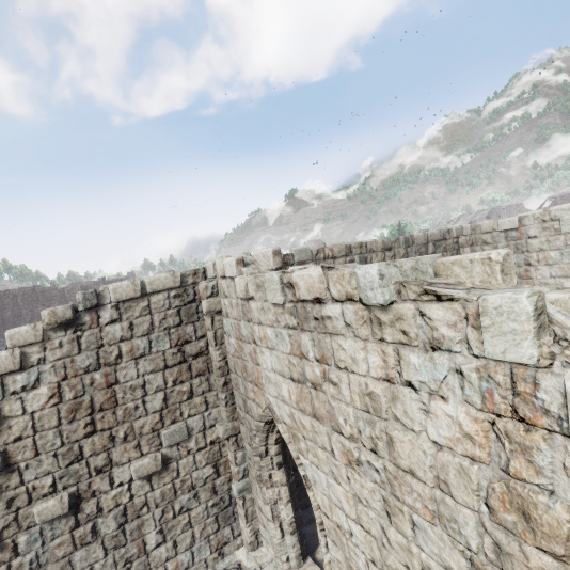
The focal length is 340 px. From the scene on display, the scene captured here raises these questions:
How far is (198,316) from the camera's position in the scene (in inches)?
302

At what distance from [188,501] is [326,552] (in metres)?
3.70

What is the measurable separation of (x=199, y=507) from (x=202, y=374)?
3.10 m

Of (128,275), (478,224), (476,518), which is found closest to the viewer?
(476,518)

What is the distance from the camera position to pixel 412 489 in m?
3.30

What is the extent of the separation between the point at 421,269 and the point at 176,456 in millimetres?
6856

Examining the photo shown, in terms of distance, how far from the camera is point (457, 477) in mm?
2819

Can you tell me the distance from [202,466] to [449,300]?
7.24 metres

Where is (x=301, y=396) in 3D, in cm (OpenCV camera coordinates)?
(23, 162, 492)

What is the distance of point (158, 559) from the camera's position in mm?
7227

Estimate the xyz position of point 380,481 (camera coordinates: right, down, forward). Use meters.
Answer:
(1.04, 2.16, 3.72)

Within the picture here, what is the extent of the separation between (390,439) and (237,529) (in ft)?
22.5

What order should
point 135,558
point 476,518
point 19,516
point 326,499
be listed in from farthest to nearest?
point 135,558 → point 19,516 → point 326,499 → point 476,518

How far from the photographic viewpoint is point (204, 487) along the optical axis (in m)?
7.76

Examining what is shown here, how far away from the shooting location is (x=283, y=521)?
23.2 ft

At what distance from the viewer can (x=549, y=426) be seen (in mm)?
2199

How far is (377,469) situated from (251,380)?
10.9ft

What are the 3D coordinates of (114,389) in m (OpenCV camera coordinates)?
(-3.49, 2.15, 6.84)

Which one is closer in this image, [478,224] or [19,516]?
[19,516]

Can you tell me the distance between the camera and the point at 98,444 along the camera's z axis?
671 centimetres

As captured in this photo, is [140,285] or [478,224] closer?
[140,285]

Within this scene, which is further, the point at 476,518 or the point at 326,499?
the point at 326,499

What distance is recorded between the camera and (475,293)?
2.68m
